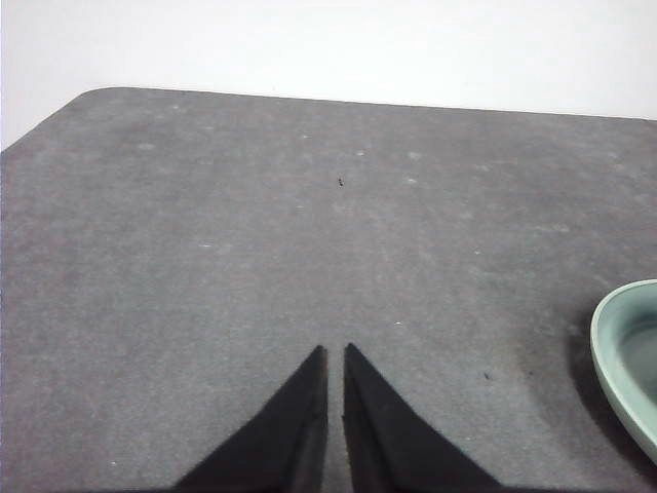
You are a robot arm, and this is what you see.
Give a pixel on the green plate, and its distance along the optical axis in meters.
(625,353), 0.297 m
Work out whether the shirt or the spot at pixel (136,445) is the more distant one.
I don't see any shirt in this image.
